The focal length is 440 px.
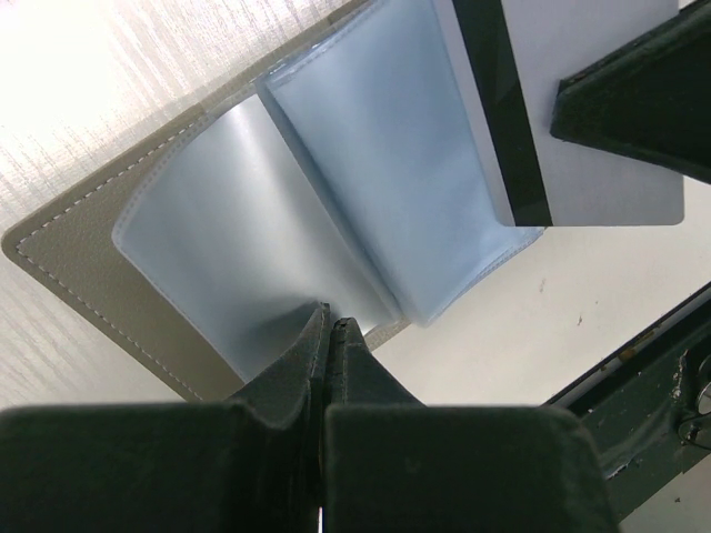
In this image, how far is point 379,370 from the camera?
3.74 inches

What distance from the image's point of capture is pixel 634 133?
103mm

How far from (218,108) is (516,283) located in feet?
0.441

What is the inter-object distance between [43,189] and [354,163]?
0.270 feet

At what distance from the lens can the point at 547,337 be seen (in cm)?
20.5

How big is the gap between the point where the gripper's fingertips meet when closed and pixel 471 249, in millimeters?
52

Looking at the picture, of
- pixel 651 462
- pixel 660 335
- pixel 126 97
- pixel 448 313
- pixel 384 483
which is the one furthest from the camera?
pixel 651 462

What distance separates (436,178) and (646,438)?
0.251 m

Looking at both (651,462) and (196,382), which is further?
(651,462)

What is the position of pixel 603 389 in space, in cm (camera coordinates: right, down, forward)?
(14.3, 6.9, 25.2)

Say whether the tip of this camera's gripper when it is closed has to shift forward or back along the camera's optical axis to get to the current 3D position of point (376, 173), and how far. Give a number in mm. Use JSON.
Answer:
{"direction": "back", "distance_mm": 21}

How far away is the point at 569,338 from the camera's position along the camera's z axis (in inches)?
8.32

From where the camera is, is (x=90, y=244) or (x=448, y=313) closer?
(x=90, y=244)

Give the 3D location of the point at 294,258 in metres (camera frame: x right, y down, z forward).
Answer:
(-0.020, -0.004, 0.138)

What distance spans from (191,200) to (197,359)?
54 mm

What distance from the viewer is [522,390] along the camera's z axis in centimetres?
21.3

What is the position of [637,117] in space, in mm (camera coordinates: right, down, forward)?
(66, -36, 101)

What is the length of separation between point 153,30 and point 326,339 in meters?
0.090

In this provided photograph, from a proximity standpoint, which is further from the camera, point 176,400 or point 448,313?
point 448,313

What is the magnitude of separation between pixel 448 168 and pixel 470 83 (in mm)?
25

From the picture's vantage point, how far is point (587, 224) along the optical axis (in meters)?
0.132

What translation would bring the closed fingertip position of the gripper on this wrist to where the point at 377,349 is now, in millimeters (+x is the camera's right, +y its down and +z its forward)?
(14, 11, 20)

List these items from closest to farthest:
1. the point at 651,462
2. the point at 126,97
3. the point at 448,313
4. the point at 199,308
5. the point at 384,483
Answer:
the point at 384,483, the point at 126,97, the point at 199,308, the point at 448,313, the point at 651,462

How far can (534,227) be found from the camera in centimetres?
15.8

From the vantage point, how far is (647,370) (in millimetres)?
252

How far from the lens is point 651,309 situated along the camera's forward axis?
0.749ft

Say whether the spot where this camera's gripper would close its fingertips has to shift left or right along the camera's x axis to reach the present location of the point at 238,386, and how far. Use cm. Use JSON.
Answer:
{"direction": "left", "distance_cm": 3.6}
